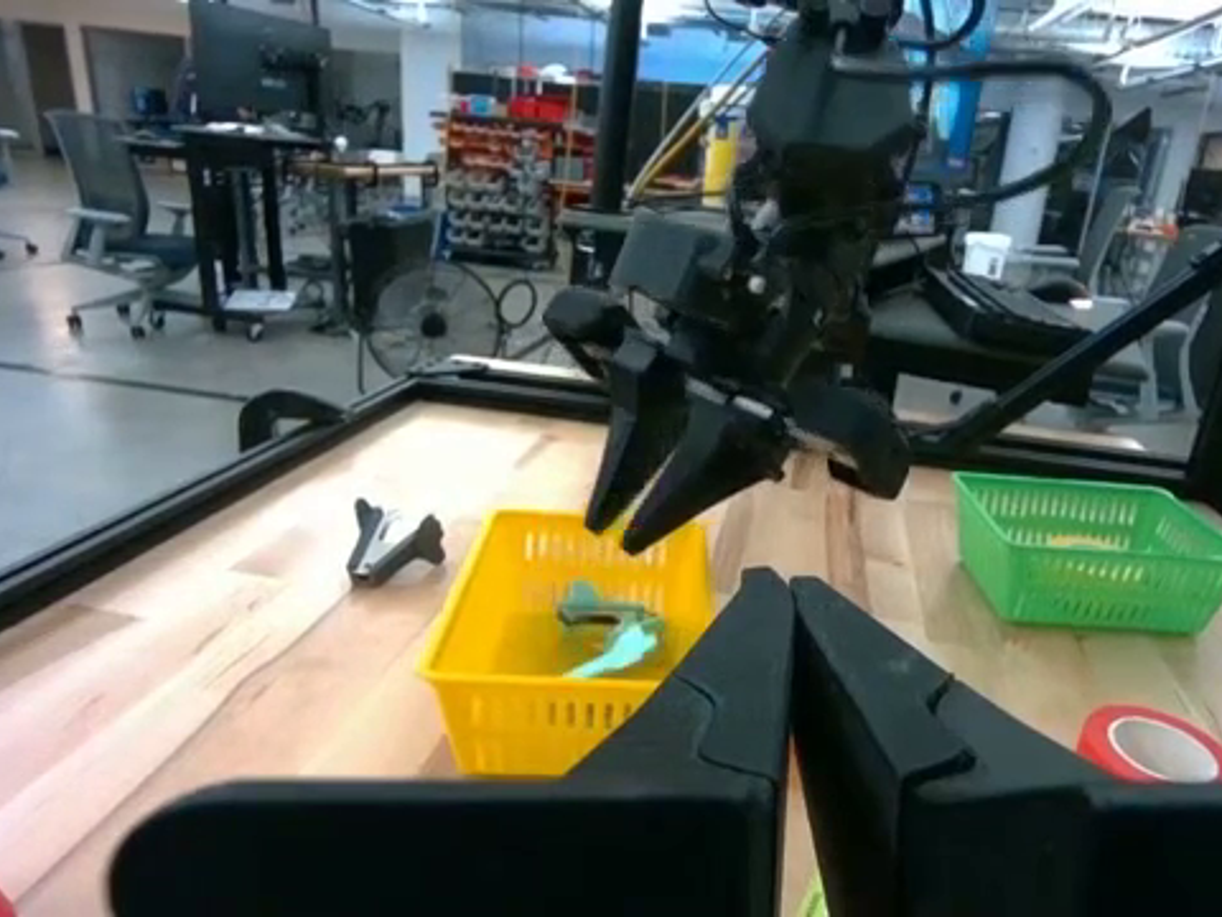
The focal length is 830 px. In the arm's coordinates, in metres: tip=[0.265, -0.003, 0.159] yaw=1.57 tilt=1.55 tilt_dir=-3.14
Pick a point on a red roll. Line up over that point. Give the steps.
Red roll: pixel (1144, 742)
Spot straight below the gripper: below the picture
Gap right in the picture ≈ 0.202 m
Gap up in the picture ≈ 0.209 m
Picture right, in the arm's axes = (cos(yaw), sin(yaw)) = (cos(1.57), sin(1.57)) = (0.001, 1.000)
Picture up, in the arm's axes = (-sin(yaw), cos(yaw)) = (-1.000, 0.001)
Move = gap right × picture right + gap up × picture up = 0.202 × (0.001, 1.000) + 0.209 × (-1.000, 0.001) = (-0.209, 0.202) m
New position = tip + move = (0.265, -0.003) + (-0.209, 0.202) = (0.056, 0.199) m
Length of the move = √((-0.209)² + 0.202²) = 0.291 m
Already lined up (within 0.02 m)? 0.291 ≥ 0.02, so no
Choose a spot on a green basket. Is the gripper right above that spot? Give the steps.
Green basket: pixel (1088, 556)
Spot straight below the gripper: below the picture
Gap right in the picture ≈ 0.222 m
Gap up in the picture ≈ 0.337 m
Picture right, in the arm's axes = (cos(yaw), sin(yaw)) = (cos(1.57), sin(1.57)) = (0.001, 1.000)
Picture up, in the arm's axes = (-sin(yaw), cos(yaw)) = (-1.000, 0.001)
Move = gap right × picture right + gap up × picture up = 0.222 × (0.001, 1.000) + 0.337 × (-1.000, 0.001) = (-0.337, 0.222) m
New position = tip + move = (0.265, -0.003) + (-0.337, 0.222) = (-0.072, 0.219) m
Length of the move = √((-0.337)² + 0.222²) = 0.404 m
Lined up (within 0.02 m)? 0.404 ≥ 0.02, so no
